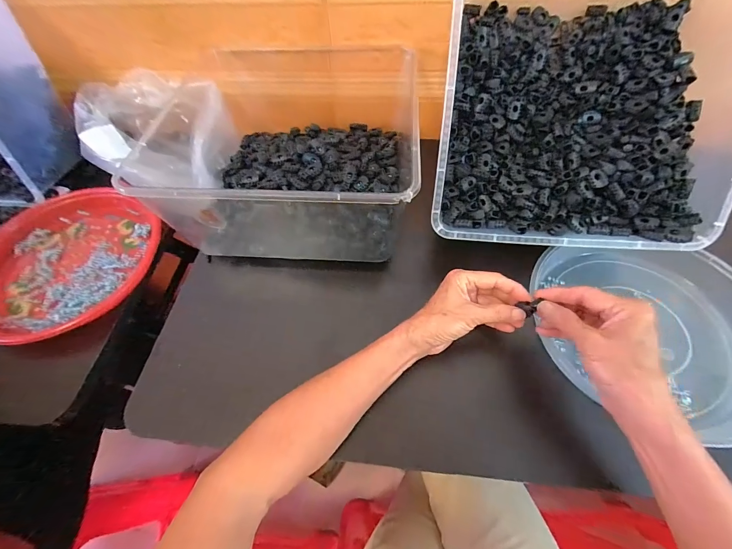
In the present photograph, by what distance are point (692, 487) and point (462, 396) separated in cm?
19.4

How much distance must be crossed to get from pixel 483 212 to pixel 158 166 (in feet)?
1.601

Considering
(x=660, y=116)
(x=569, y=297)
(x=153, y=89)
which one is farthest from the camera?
(x=153, y=89)

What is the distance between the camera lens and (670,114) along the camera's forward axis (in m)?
0.359

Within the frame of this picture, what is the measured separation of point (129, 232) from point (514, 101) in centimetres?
56.8

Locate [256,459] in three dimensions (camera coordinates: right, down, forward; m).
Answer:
(-0.087, 0.148, 0.255)

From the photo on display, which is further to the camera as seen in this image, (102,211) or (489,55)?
(102,211)

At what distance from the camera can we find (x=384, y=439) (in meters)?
0.346

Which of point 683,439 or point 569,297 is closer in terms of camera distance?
point 683,439

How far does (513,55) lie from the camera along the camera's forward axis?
39.7 centimetres

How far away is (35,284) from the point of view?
1.439ft

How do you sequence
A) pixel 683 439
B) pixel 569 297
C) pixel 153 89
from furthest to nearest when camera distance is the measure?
pixel 153 89, pixel 569 297, pixel 683 439

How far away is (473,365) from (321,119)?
1.514 feet

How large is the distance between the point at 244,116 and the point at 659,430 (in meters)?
0.644

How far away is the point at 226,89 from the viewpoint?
0.508 m

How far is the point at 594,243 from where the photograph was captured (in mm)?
353

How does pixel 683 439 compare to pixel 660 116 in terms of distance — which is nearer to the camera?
pixel 683 439

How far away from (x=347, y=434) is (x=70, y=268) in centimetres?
44.6

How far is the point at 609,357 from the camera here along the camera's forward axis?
25.1 centimetres

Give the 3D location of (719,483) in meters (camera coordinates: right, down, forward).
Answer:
(0.235, 0.139, 0.213)

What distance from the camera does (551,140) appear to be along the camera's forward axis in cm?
39.7

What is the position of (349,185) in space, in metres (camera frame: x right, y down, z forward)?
(-0.020, -0.110, 0.397)

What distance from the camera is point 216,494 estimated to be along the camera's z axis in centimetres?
23.8
